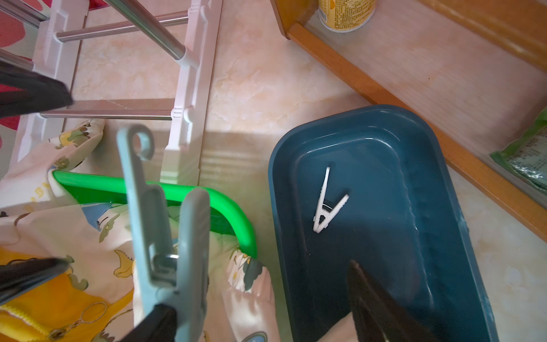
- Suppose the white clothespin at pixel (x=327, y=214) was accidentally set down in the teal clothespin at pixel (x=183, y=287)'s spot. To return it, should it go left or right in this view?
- Right.
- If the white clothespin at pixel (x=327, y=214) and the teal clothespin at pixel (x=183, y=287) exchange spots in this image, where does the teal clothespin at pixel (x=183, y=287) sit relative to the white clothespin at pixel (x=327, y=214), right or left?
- Right.
